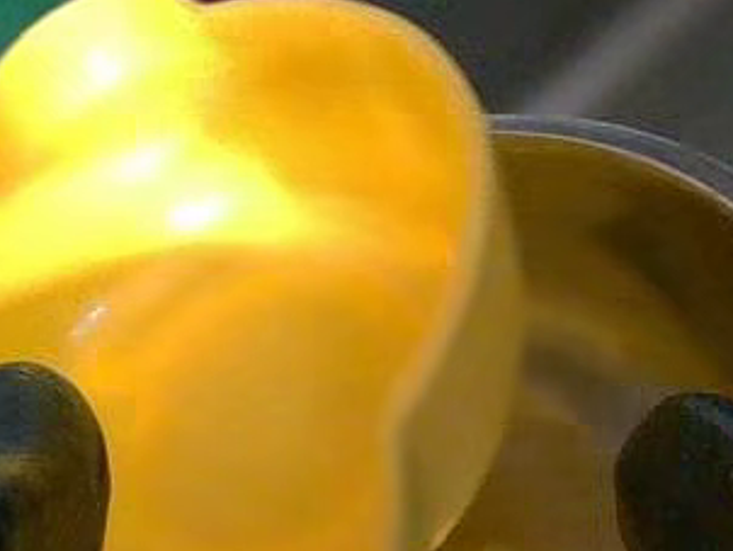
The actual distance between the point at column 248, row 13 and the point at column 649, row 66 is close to 0.328 metres.
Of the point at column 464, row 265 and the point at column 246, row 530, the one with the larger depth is the point at column 246, row 530.
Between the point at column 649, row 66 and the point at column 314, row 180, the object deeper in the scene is the point at column 649, row 66.
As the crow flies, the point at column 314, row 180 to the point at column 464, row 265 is 0.061 metres.
